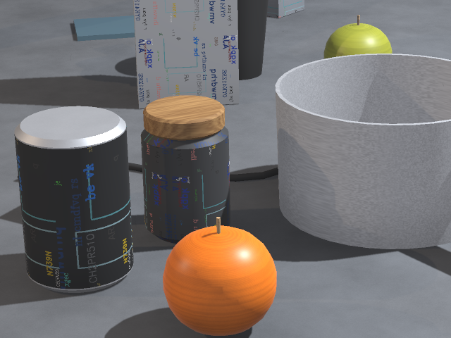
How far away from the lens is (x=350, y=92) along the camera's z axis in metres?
1.02

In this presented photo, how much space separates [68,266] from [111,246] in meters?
0.03

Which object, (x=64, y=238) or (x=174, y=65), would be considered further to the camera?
(x=174, y=65)

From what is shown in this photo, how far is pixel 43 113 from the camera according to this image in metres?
0.85

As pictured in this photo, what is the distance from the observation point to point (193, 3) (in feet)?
3.80

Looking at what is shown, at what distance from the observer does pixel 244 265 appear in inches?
29.81

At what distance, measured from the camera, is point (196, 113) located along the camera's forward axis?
88.9 centimetres

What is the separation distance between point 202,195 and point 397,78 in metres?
0.22

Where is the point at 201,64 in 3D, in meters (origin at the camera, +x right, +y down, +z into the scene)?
(-0.022, -0.098, 1.182)

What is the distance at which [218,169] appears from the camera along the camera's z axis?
89.7 cm

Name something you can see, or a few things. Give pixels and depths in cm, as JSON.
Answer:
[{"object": "can", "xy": [75, 198], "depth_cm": 81.7}]

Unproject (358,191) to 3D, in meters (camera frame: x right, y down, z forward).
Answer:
(0.094, 0.016, 0.887)

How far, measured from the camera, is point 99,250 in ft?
2.74

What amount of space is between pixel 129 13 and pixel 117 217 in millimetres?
718

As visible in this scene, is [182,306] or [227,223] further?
[227,223]

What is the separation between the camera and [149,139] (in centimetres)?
89.4

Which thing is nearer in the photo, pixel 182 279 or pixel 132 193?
pixel 182 279

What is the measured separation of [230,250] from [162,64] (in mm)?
447
